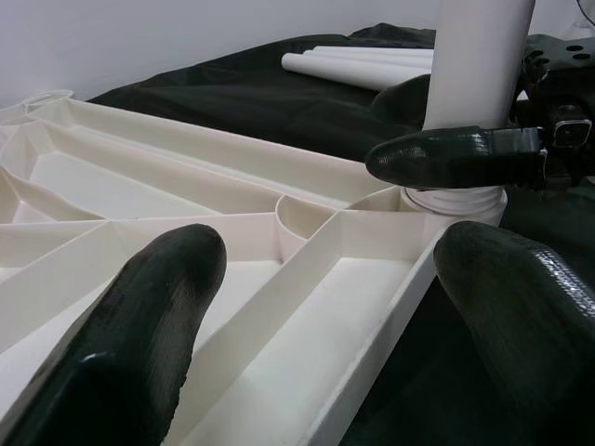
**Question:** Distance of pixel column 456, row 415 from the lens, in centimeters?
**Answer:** 14 centimeters.

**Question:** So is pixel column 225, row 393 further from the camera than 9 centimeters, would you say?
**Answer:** Yep.

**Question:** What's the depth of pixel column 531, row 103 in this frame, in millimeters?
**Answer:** 167 millimeters.

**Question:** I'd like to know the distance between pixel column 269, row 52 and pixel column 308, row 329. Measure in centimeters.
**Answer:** 55 centimeters.

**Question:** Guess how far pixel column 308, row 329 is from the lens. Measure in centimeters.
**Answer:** 16 centimeters.

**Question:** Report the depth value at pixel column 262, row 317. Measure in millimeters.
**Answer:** 161 millimeters.

